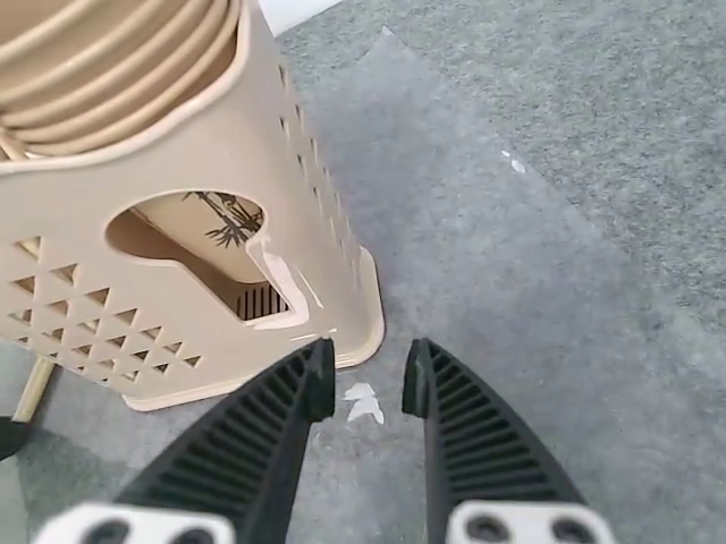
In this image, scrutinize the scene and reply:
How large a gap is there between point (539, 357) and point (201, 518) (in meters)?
0.188

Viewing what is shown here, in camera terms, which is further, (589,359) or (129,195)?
(589,359)

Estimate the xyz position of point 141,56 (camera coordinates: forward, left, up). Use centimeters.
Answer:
(11.4, 5.2, 4.8)

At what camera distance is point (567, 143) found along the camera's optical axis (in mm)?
299

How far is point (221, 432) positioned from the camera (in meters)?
0.095

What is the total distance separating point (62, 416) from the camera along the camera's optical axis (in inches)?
11.35

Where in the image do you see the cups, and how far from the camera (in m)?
(103, 58), 0.111 m

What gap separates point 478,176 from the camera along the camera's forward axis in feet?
0.997

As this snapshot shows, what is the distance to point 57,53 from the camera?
0.353 feet

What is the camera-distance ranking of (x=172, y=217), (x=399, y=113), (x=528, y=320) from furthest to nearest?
1. (x=399, y=113)
2. (x=528, y=320)
3. (x=172, y=217)

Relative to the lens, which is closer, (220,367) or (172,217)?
(172,217)

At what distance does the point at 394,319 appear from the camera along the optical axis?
0.265 metres

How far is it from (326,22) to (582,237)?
308mm

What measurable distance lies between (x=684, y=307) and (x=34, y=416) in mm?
346

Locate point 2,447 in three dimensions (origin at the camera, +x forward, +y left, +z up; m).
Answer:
(0.274, 0.199, -0.094)

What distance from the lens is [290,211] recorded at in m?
0.165

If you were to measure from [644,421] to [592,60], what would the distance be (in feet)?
0.766

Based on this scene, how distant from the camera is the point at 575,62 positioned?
334 mm

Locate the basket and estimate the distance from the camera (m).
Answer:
(171,251), 0.180 m
